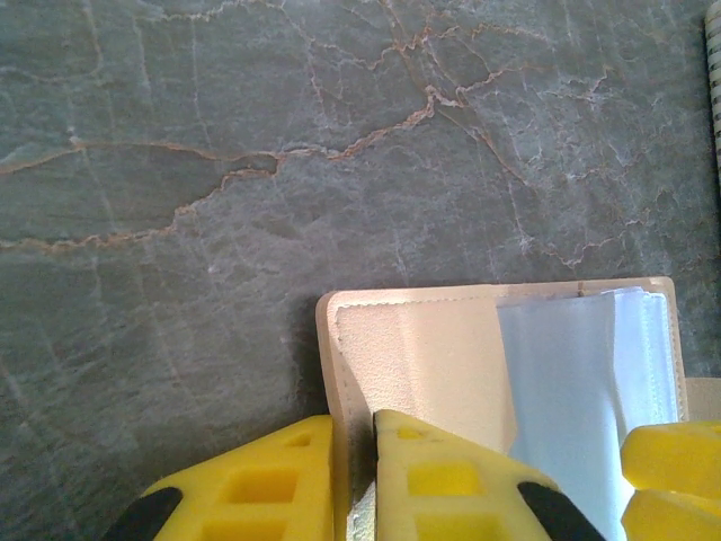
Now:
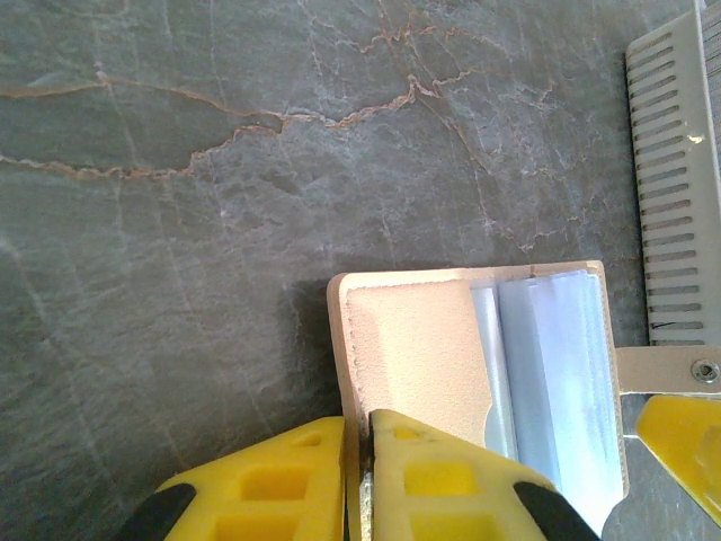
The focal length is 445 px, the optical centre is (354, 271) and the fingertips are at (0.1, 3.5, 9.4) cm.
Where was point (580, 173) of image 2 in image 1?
[643, 167]
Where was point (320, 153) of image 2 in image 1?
[321, 189]
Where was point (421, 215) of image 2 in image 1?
[443, 242]
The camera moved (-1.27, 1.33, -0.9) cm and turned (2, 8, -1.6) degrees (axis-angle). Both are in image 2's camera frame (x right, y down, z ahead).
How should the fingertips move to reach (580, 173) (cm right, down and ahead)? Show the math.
In image 1: (643, 167)
Lens distortion: small
Corrected for the turn = (643, 167) rotated by (-2, -8, 1.6) degrees = (562, 197)
Shift in y = 197 - 173 = 24 px
Pixels from centre = 197 - 271 = -74 px
Depth = (focal length * move down - pixels from centre * move ahead) / shift = (445 * 1.33 - (-74) * (-0.9)) / 24 = (591.85 - 66.6) / 24 = 525.25 / 24 = 21.9 cm
Right of the camera = (x - centre x) * depth / focal length = (580 - 354) * 21.9 / 445 = 11.1 cm
Down from the camera = (y - centre y) * depth / focal length = (173 - 271) * 21.9 / 445 = -4.8 cm
From the fingertips = (right, down, depth) - fingertips = (11.1, -4.8, 21.9) - (0.1, 3.5, 9.4) = (11.0, -8.3, 12.5) cm
Between the fingers? no
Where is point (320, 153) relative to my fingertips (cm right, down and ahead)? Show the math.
In image 1: (321, 189)
Lens distortion: small
Corrected for the turn = (321, 189) rotated by (-2, -8, 1.6) degrees = (260, 202)
Shift in x = 260 - 320 = -60 px
Pixels from centre = 260 - 354 = -94 px
Depth = (focal length * move right - pixels from centre * move ahead) / shift = (445 * (-1.27) - (-94) * (-0.9)) / (-60) = (-565.15 - 84.6) / (-60) = -649.75 / (-60) = 10.8 cm
Right of the camera = (x - centre x) * depth / focal length = (320 - 354) * 10.8 / 445 = -0.8 cm
Down from the camera = (y - centre y) * depth / focal length = (153 - 271) * 10.8 / 445 = -2.9 cm
From the fingertips = (right, down, depth) - fingertips = (-0.8, -2.9, 10.8) - (0.1, 3.5, 9.4) = (-0.9, -6.4, 1.4) cm
Between the fingers? no
